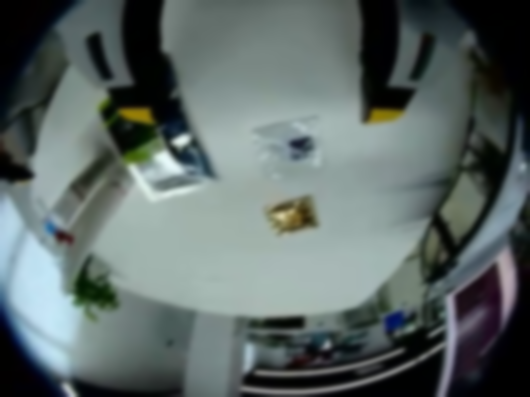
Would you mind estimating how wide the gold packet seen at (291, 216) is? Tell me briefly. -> 2.5 inches or so.
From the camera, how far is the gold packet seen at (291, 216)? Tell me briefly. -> 9.3 inches.
